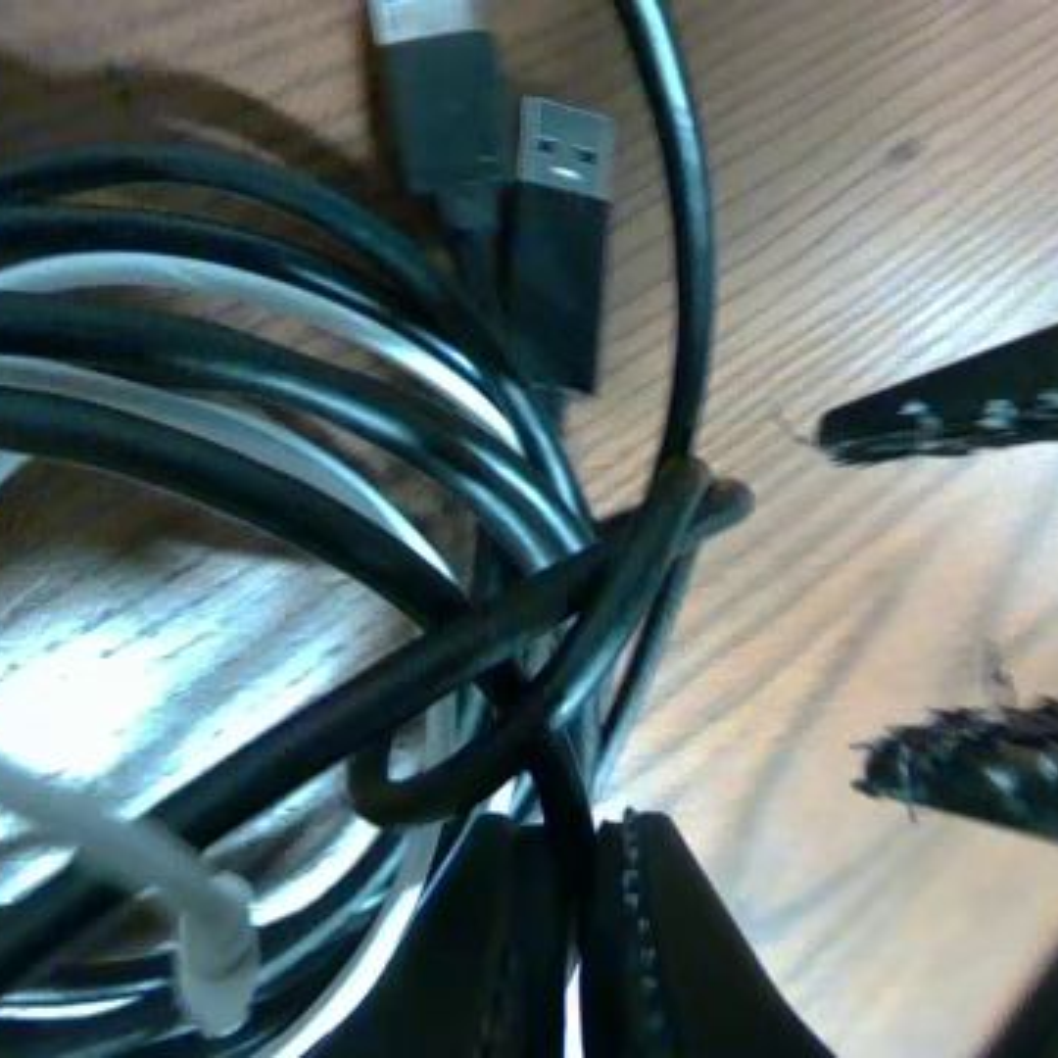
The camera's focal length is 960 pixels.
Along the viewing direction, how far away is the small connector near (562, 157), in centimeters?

13.4 cm

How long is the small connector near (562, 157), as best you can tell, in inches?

1.5 in

